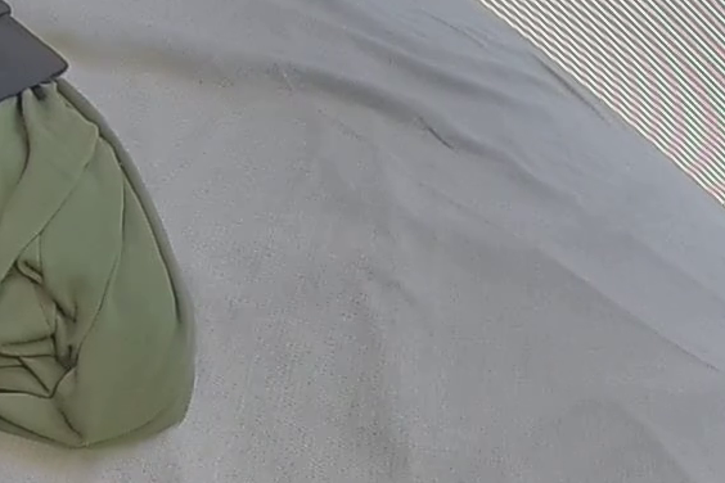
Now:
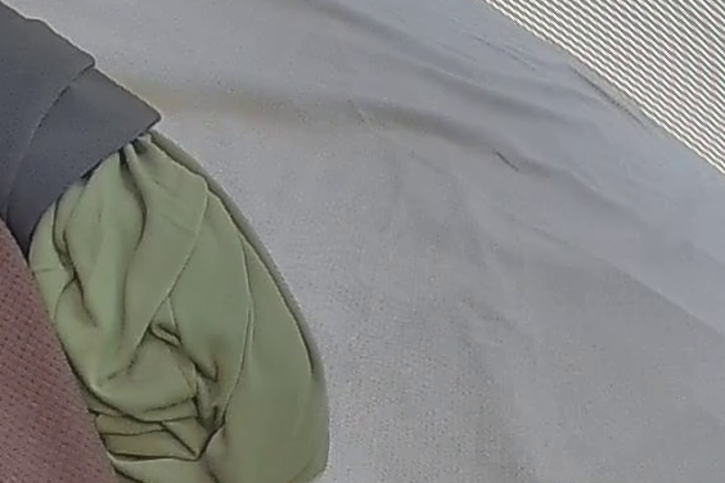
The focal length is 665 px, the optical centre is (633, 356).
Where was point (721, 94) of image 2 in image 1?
[686, 92]
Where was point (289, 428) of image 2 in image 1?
[144, 372]
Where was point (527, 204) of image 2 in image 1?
[453, 181]
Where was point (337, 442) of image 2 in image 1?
[200, 393]
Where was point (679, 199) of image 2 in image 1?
[626, 191]
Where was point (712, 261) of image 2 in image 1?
[651, 253]
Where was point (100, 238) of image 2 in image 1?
out of view
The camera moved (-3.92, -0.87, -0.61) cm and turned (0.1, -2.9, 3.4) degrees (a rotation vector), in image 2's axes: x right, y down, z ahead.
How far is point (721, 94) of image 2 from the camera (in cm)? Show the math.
Match in image 1: (686, 92)
Lens distortion: too large to triangulate
Estimated depth ≈ 128.7 cm
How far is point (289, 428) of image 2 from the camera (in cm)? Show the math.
Match in image 1: (144, 372)
Lens distortion: too large to triangulate
Estimated depth ≈ 20.9 cm
